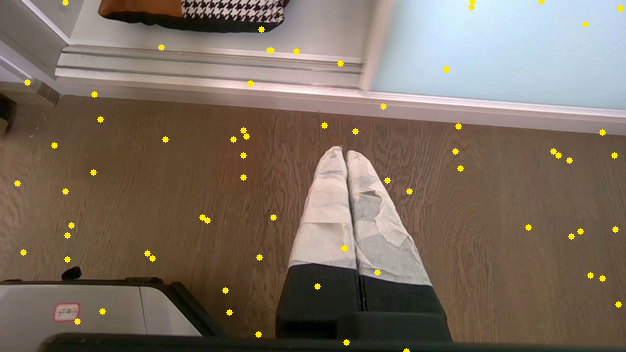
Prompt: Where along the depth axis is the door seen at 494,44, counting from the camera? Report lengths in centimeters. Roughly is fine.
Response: 54 cm

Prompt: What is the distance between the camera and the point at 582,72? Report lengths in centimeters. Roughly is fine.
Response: 59 cm

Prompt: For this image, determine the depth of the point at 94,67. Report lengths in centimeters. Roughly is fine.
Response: 73 cm

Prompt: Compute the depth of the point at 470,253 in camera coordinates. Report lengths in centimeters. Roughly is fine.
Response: 69 cm

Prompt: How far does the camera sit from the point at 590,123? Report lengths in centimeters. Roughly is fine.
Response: 74 cm

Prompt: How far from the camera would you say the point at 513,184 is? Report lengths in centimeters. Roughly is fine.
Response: 74 cm

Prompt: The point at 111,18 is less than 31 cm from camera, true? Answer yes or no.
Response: no

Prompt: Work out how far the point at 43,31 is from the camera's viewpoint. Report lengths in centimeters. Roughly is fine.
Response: 69 cm

